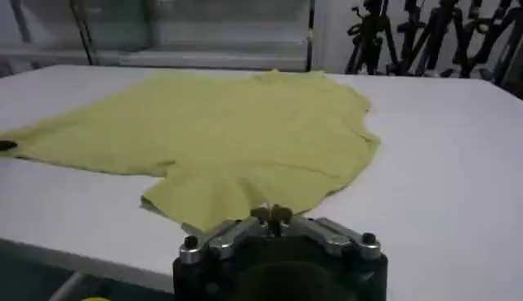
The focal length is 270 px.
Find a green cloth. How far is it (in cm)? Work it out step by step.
Location: (255, 141)
Endpoints: (8, 150), (374, 150)
Size in pixels = 374 - 8 = 366 px
Actual size: about 49.1 cm
Distance = focal length * actual size / size in pixels = 270 * 49.1 / 366 = 36.2 cm
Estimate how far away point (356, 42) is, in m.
1.090
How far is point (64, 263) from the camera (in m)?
0.226
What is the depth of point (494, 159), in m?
0.321
